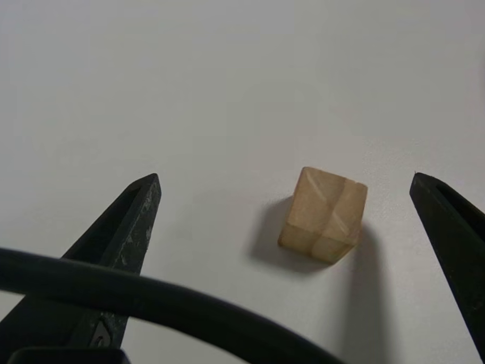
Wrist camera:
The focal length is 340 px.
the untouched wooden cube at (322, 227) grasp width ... 2.5 cm.
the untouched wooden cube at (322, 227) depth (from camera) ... 11.9 cm.
